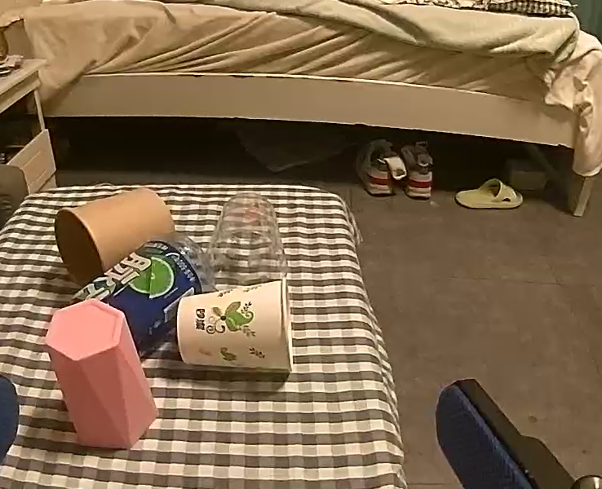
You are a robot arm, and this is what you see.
- Quick check: how far is the spot at pixel (592, 147) from the spot at pixel (568, 426), in meters? Roughly is fine.
= 0.90
- How far away does the spot at pixel (50, 486) sit from the point where this was shot, in meters? Roughly is fine.
= 0.28
- From where this photo was taken, how far away is the spot at pixel (180, 216), in meters? Roughly is fine.
= 0.55
